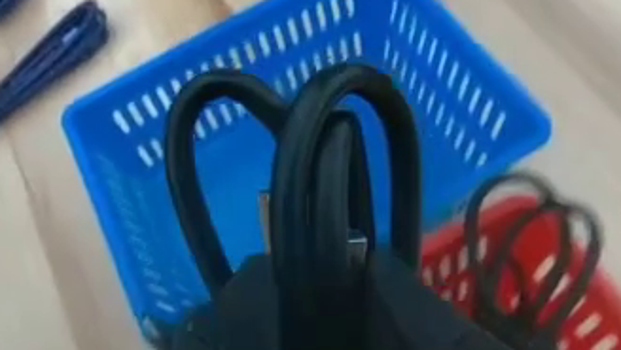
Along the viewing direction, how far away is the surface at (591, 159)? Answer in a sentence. From where the picture was taken, the surface at (591, 159) is about 0.266 m away.
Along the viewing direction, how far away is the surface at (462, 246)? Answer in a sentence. From where the picture was taken, the surface at (462, 246) is about 0.200 m away.
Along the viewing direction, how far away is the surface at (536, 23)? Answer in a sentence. From where the picture was taken, the surface at (536, 23) is about 0.303 m away.
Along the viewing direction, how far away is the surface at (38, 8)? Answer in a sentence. From where the picture was taken, the surface at (38, 8) is about 0.356 m away.
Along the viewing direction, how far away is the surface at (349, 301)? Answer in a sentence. From where the picture was taken, the surface at (349, 301) is about 0.094 m away.
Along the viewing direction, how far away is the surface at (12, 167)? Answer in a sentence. From where the picture was taken, the surface at (12, 167) is about 0.303 m away.
